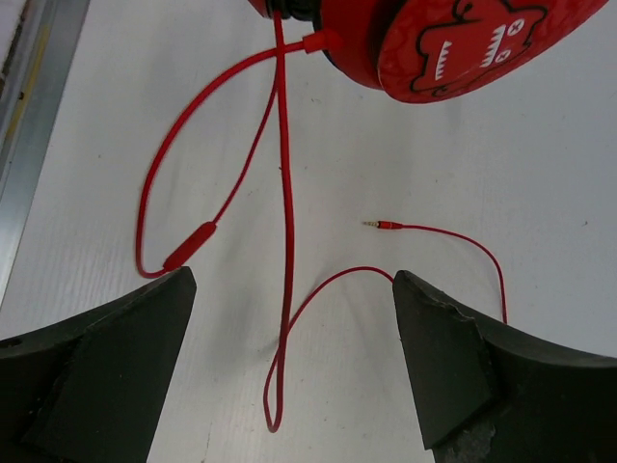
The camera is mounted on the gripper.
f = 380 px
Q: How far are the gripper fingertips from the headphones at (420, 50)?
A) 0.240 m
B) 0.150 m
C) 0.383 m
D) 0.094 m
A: D)
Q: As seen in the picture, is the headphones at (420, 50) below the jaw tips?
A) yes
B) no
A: B)
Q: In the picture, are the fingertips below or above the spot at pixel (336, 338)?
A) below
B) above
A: B)
